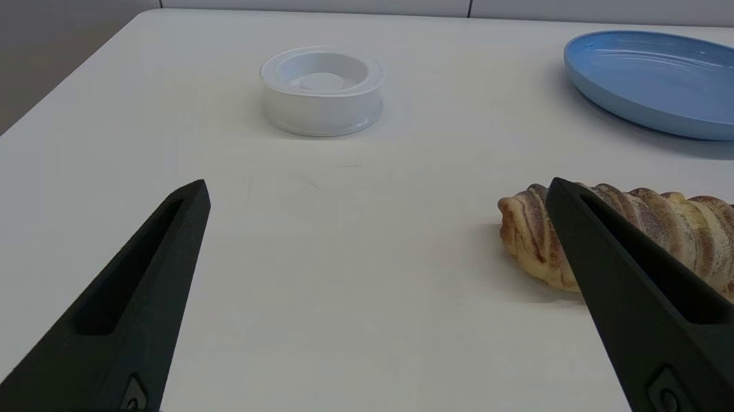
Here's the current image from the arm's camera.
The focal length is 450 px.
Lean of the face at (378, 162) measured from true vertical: 90 deg
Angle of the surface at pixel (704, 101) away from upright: 88 deg
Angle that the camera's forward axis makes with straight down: 49 deg
